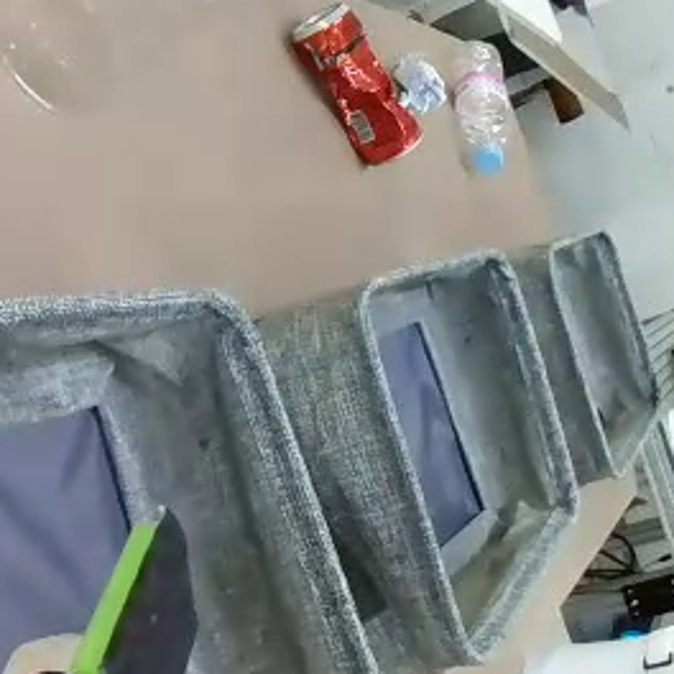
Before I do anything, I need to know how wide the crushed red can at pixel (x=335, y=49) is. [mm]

About 51 mm, judging by the image.

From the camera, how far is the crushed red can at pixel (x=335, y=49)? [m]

Maybe 0.68 m.

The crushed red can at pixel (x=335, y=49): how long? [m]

Looks like 0.13 m.

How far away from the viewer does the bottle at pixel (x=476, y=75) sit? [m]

Depth: 0.97 m.

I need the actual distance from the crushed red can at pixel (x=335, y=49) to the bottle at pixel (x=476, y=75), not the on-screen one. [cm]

approx 32 cm

